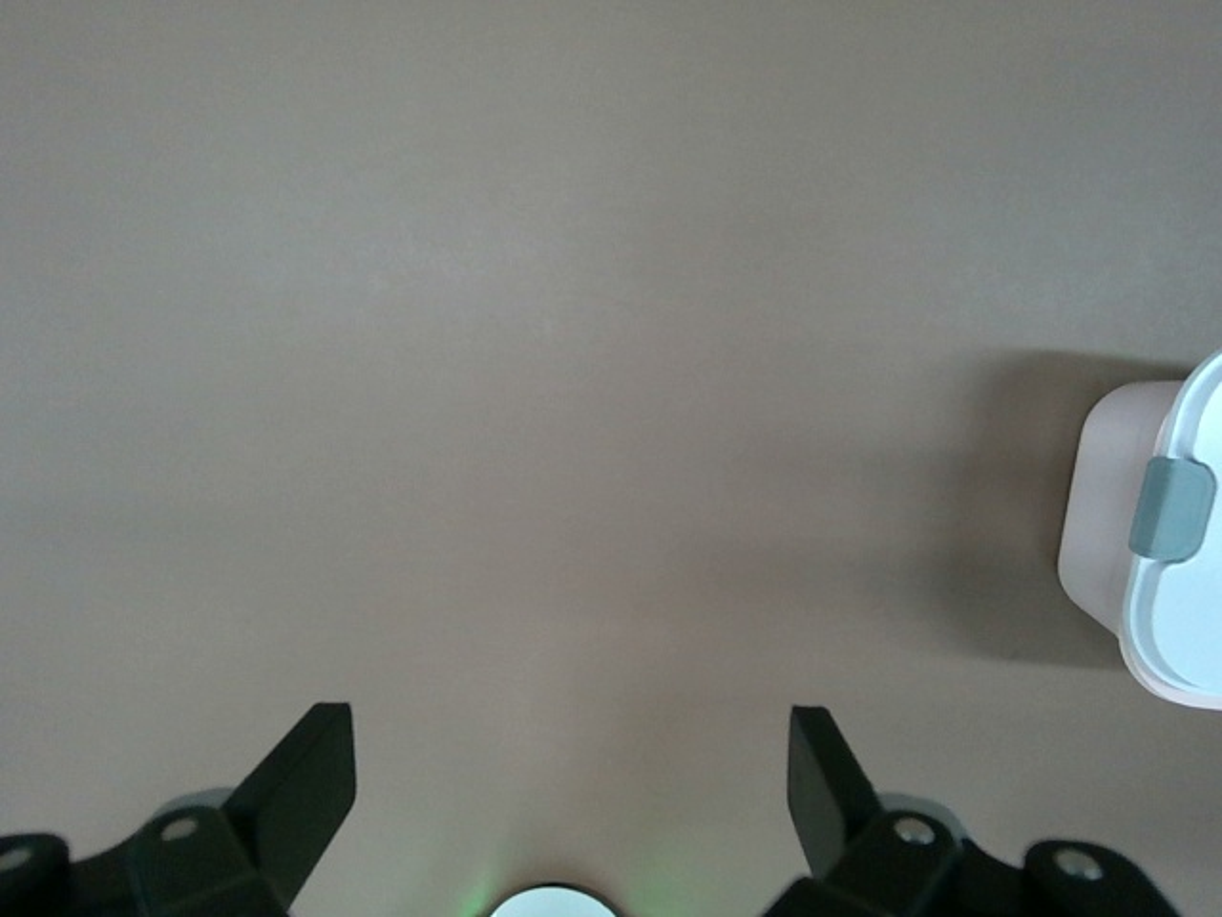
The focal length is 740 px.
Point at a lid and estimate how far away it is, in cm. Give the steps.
Pixel: (1173, 602)
Edge pixels: (1171, 409), (1171, 700)
Span in the image = 700 - 409 = 291 px
Actual span ~ 19.3 cm
Depth = focal length * actual span / span in the image = 740 * 19.3 / 291 = 49.1 cm
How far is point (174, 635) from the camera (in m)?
0.665
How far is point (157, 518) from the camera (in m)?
0.647
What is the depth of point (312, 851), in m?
0.132
